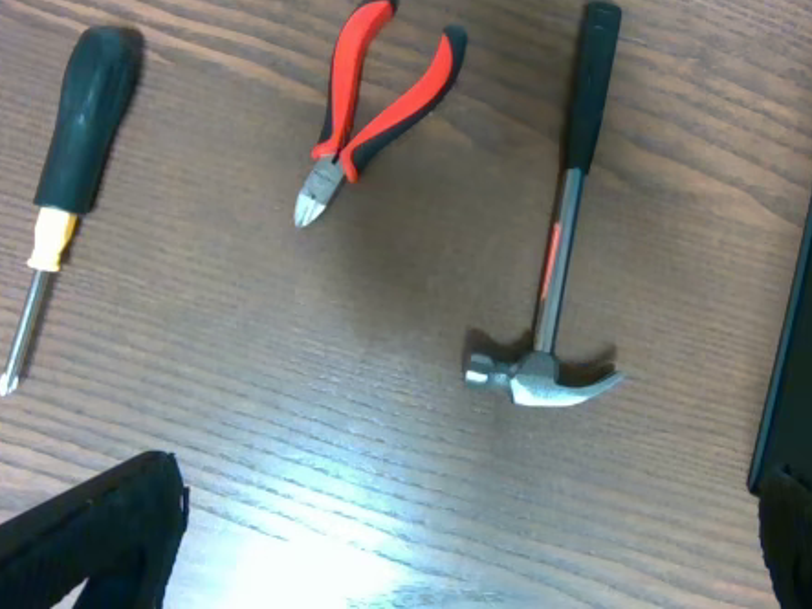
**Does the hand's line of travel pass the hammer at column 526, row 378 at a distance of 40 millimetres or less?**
No.

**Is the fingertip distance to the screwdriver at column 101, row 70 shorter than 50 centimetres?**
Yes.

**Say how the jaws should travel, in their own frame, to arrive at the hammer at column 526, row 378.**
Right 22 millimetres, down 72 millimetres, forward 131 millimetres.

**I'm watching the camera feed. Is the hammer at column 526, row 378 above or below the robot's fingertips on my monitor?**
Above.

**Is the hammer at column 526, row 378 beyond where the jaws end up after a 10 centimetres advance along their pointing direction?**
Yes.

